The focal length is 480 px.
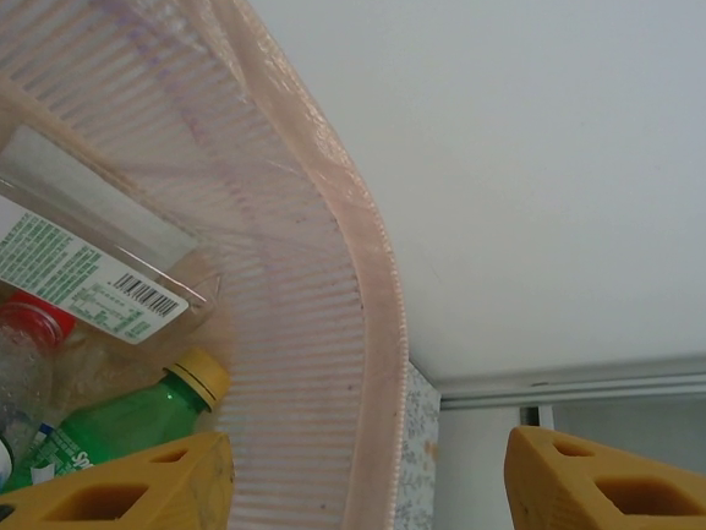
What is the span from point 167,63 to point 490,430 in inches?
41.34

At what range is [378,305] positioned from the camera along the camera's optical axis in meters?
0.23

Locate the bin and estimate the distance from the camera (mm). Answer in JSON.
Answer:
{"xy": [371, 285], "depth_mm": 233}

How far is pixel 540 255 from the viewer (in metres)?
0.72

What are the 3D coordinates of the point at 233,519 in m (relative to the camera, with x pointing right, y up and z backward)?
(-0.054, -0.115, -0.214)

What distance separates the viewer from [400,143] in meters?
0.59

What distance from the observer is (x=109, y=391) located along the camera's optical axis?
0.780 ft

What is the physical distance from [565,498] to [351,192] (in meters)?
0.17

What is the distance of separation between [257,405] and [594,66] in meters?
0.47

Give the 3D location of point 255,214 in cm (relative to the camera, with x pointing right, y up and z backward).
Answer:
(-4.6, 2.4, -22.9)

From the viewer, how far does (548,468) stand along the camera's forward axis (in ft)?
0.24

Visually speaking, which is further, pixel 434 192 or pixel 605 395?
pixel 605 395

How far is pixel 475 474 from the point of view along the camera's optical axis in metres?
1.02

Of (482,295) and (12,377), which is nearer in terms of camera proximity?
(12,377)

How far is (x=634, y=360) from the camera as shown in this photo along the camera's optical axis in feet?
3.04

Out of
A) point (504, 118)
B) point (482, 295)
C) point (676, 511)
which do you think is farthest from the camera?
point (482, 295)

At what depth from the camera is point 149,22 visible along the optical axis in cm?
16.6

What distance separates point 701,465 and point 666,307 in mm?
300
